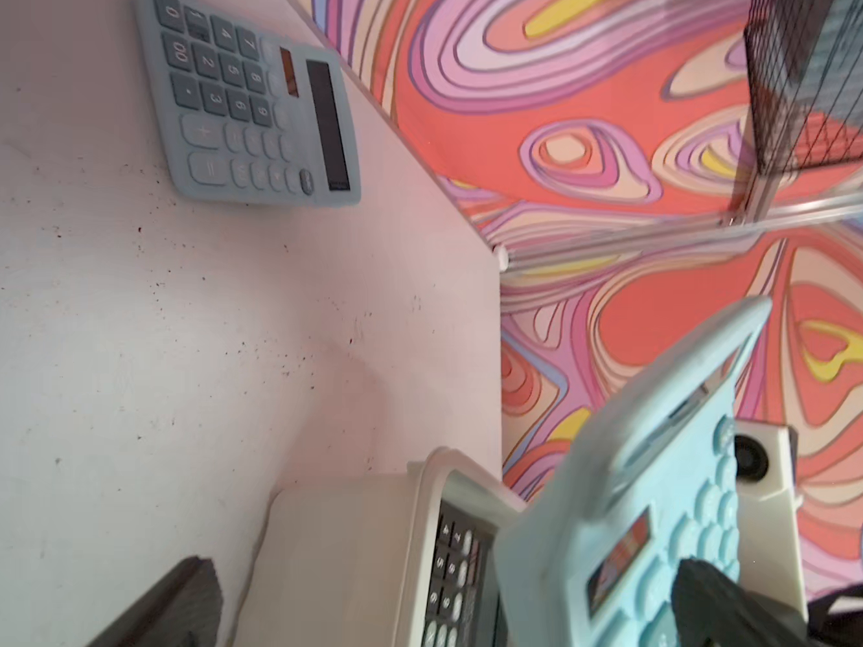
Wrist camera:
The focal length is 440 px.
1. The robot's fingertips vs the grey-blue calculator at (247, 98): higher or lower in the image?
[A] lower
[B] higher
[A] lower
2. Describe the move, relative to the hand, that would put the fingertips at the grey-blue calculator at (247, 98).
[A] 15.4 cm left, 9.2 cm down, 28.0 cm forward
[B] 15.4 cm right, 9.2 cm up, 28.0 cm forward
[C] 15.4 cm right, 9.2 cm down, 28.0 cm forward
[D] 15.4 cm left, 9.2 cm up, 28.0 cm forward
[D] 15.4 cm left, 9.2 cm up, 28.0 cm forward
